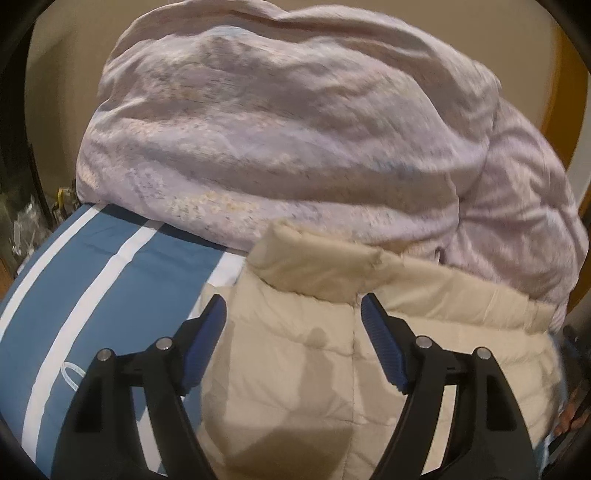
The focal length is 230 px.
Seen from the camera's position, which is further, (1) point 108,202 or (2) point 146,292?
(1) point 108,202

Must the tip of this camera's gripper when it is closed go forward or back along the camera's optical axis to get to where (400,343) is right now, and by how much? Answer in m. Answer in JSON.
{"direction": "back", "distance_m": 0.056}

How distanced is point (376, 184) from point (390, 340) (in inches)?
7.48

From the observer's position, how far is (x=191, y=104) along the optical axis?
211 millimetres

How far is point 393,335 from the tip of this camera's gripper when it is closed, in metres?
0.07

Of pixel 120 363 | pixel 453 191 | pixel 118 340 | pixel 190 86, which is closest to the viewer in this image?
pixel 120 363

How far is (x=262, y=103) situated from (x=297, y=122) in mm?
43

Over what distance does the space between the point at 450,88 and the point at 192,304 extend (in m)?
0.38

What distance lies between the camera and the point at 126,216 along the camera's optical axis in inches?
10.67

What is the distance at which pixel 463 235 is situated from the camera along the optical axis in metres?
0.28

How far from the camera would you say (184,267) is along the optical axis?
0.780 feet

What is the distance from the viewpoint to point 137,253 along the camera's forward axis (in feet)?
0.76

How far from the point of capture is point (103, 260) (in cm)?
20.8

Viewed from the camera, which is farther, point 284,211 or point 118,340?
point 284,211

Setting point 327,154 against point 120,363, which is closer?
point 120,363

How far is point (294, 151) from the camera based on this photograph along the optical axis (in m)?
0.22

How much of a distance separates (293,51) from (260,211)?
0.608 ft

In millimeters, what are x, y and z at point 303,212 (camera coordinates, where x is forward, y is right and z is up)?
(253, 10, 32)

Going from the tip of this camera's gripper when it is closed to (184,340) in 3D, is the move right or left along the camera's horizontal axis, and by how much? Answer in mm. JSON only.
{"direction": "left", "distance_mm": 42}

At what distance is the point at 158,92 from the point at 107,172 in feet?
0.43

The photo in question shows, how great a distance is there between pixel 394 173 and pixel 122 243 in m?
0.34

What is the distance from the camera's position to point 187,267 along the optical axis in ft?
0.79

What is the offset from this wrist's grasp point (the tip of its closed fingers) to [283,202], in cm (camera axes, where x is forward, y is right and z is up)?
(12.5, -1.2, 7.8)

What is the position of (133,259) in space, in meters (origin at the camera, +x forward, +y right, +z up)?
(0.225, -0.194, -0.022)

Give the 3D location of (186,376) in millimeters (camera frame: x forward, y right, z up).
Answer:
(63, -38, -47)

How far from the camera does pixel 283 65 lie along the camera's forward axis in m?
0.18

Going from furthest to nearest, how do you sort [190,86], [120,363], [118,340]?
[190,86] > [118,340] > [120,363]
